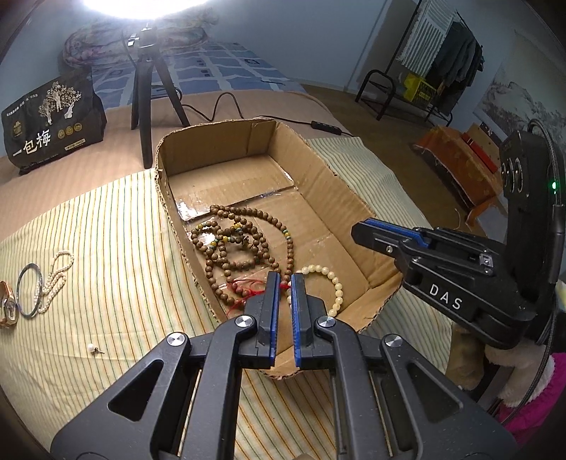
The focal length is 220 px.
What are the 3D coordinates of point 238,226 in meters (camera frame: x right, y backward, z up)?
(-0.047, -0.223, -0.004)

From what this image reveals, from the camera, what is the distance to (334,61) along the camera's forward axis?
1497mm

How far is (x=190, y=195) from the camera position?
238 millimetres

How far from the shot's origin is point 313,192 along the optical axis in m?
0.272

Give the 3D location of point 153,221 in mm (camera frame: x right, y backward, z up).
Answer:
(-147, -214, 2)

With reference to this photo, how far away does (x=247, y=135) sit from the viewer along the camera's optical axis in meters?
0.279

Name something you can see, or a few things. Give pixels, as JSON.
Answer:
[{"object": "pearl string", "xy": [57, 280]}, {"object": "black bag", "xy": [50, 120]}, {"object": "cream bead bracelet", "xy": [334, 283]}, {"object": "ring-light tripod", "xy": [145, 88]}, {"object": "silver bangle", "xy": [30, 294]}, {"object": "small pearl stud", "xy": [94, 349]}]

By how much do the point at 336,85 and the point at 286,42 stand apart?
2.280 ft

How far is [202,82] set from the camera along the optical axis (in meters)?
0.499

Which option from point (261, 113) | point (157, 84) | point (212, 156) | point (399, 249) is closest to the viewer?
point (399, 249)

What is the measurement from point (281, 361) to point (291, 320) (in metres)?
0.043

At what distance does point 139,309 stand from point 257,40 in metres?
1.702

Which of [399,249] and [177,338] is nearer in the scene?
[177,338]

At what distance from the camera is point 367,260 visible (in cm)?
23.2

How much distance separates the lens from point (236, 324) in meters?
0.077

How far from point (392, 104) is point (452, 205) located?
55.90 inches

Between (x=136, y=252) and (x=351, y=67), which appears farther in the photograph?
(x=351, y=67)

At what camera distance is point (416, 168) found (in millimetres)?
1229
